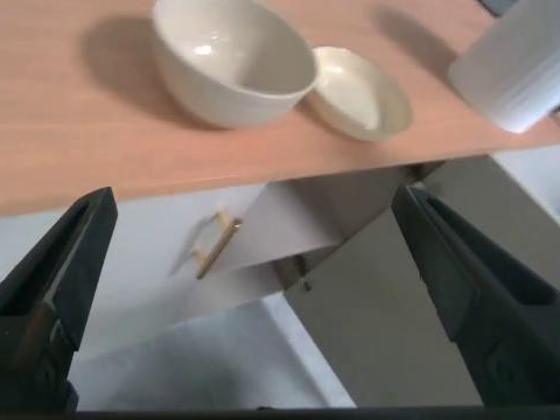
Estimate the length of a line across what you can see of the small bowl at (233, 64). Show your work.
Real size ~ 13.6 cm
Edge pixels: (156, 64), (315, 64)
Size in the image = 315 - 156 = 159 px
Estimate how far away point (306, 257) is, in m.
0.91
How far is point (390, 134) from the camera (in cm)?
38.2
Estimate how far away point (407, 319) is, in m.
0.71
